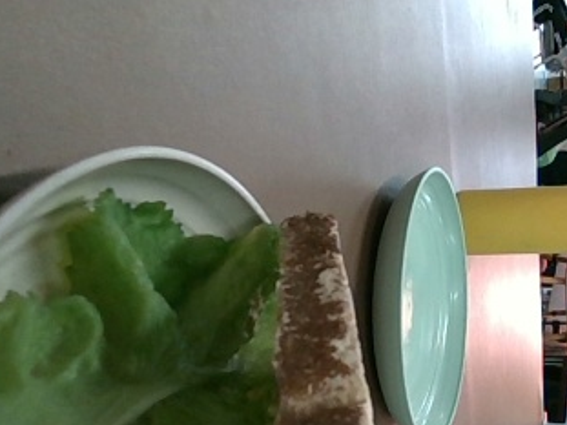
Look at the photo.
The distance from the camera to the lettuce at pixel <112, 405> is 17.0 cm.
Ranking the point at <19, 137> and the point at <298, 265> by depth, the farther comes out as the point at <19, 137>.
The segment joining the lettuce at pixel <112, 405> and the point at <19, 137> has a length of 7.8 cm.
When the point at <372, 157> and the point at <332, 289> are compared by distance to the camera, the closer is the point at <332, 289>.
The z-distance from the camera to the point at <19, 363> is 15.6 cm.
